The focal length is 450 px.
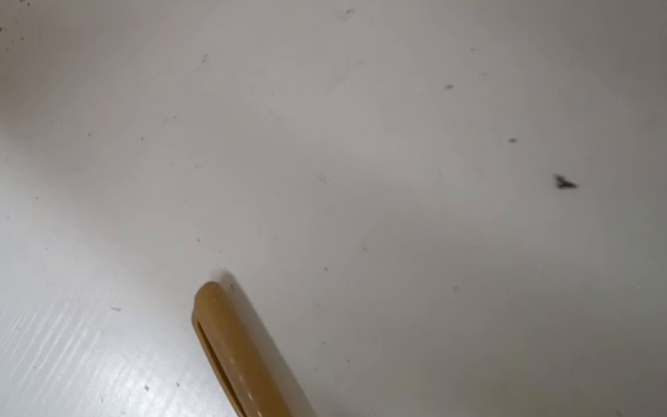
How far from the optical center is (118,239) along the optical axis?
0.17 m

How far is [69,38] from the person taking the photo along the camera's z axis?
18.6 centimetres

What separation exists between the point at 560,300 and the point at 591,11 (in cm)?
8.1

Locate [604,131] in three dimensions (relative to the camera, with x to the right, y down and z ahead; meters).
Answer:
(0.075, -0.019, 0.154)

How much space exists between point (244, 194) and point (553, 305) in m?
0.10

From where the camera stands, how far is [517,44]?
6.38 inches

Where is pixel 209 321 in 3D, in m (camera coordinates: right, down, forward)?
(-0.042, 0.036, 0.146)

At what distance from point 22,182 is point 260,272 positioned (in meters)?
0.12

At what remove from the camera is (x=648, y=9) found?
16.0cm

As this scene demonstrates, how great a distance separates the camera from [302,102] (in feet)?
0.55

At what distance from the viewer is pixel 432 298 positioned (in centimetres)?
14.9

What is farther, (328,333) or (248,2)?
(248,2)

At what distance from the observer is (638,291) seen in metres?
0.14

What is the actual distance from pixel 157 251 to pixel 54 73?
9.1 centimetres

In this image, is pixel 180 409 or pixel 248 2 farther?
pixel 248 2

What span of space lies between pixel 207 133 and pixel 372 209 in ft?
0.22

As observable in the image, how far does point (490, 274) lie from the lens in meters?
0.15

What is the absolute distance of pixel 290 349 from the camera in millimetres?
150

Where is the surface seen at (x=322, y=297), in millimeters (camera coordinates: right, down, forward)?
(-4, 28, 152)
